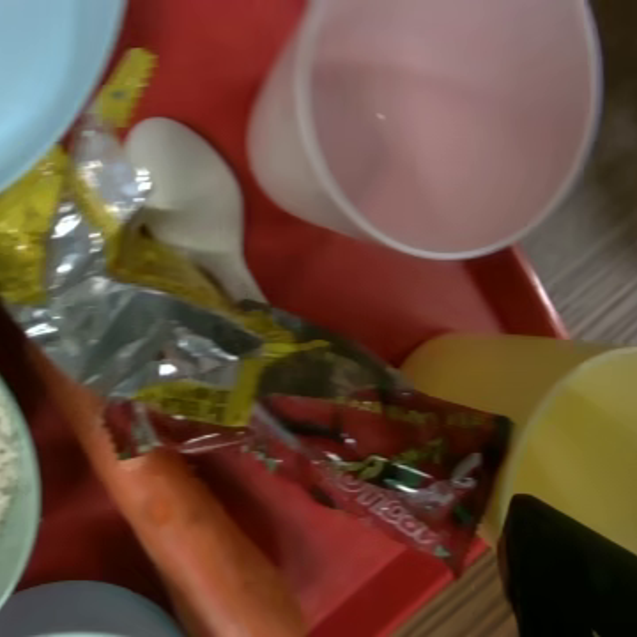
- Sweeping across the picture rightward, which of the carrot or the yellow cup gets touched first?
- The carrot
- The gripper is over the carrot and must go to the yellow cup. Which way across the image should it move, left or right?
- Right
